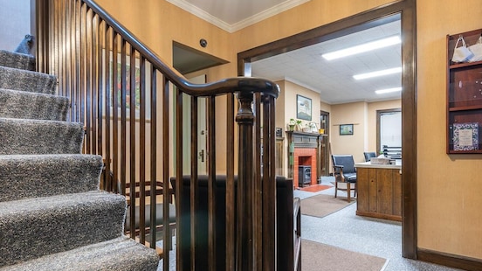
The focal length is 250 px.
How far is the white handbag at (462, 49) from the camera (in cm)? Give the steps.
Edges: (460, 35), (460, 62)
Actual size ≈ 23.1 cm
Size in the image = 62 - 35 = 27 px
Distance = focal length · actual size / size in the image = 250 · 23.1 / 27 = 213.9 cm
